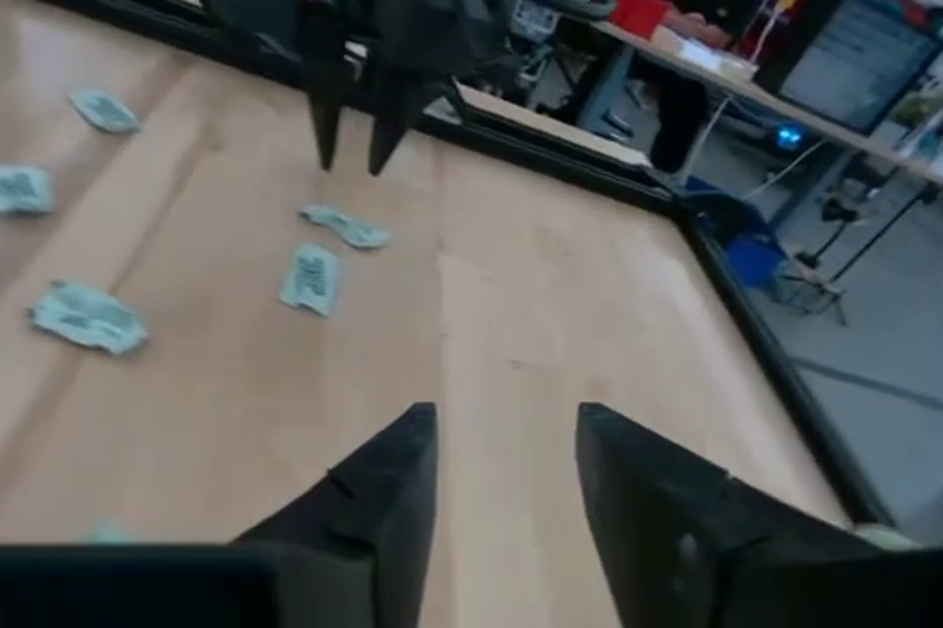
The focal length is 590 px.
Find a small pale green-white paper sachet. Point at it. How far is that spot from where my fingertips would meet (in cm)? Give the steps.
Where the fingertips would meet: at (505, 425), depth: about 10.9 cm
Small pale green-white paper sachet: at (314, 274), depth: about 37.8 cm
Ahead = object depth - fingertip depth = 37.8 - 10.9 = 26.9 cm
Right of the fingertips: about -9.7 cm
Down from the fingertips: about -5.2 cm
Total distance = sqrt(ahead^2 + right^2 + down^2) = sqrt(26.9^2 + (-9.7)^2 + (-5.2)^2) = 29.1 cm
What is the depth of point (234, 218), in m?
0.391
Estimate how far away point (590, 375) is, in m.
0.414
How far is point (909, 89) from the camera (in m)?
2.128
